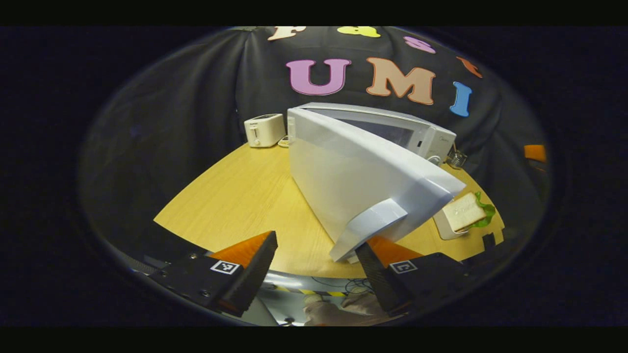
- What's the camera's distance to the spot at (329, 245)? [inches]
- Around 10.9in.
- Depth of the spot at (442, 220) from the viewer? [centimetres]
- Around 27.8cm.
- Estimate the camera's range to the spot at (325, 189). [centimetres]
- Around 23.9cm.
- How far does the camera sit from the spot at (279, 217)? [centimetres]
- Around 33.0cm.
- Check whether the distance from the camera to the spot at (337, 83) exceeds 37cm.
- Yes.
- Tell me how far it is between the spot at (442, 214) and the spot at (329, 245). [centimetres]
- Around 29.4cm.
